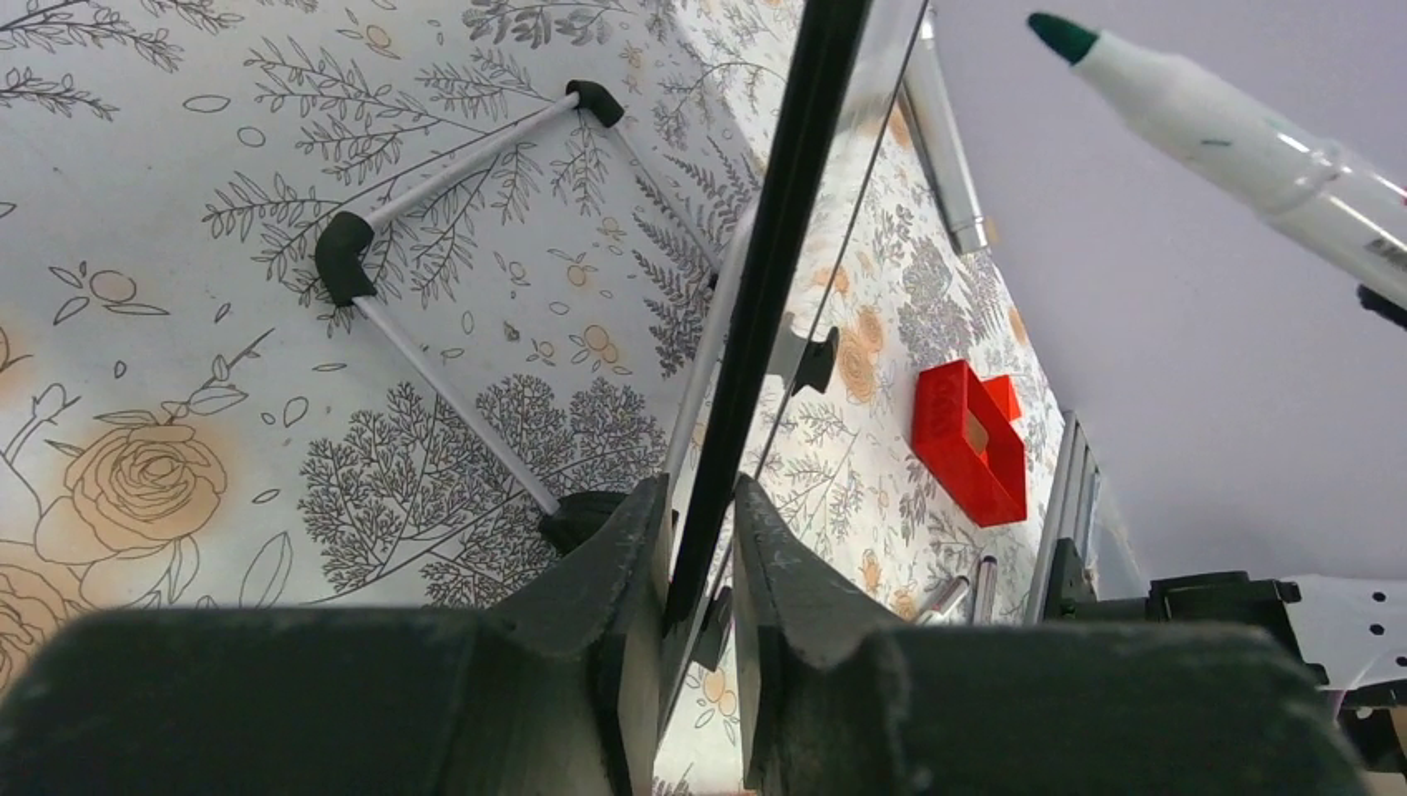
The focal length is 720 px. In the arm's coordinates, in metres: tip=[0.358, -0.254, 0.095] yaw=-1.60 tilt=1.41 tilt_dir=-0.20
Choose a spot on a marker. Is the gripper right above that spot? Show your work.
Marker: pixel (1316, 191)
Spot straight below the gripper: (696, 495)
Gap right in the picture ≈ -0.017 m (measured in the arm's xy plane; from this camera angle, the point appears right of the landing spot)
Gap up in the picture ≈ 0.004 m
Picture right, in the arm's axes = (cos(yaw), sin(yaw)) = (cos(-1.60), sin(-1.60)) = (-0.029, -1.000)
Picture up, in the arm's axes = (-sin(yaw), cos(yaw)) = (1.000, -0.029)
Move = gap right × picture right + gap up × picture up = -0.017 × (-0.029, -1.000) + 0.004 × (1.000, -0.029) = (0.004, 0.017) m
Goal = tip + move = (0.358, -0.254) + (0.004, 0.017) = (0.362, -0.237) m
Distance to move = √(0.004² + 0.017²) = 0.017 m
Lined up (within 0.02 m)? 0.017 < 0.02, so yes
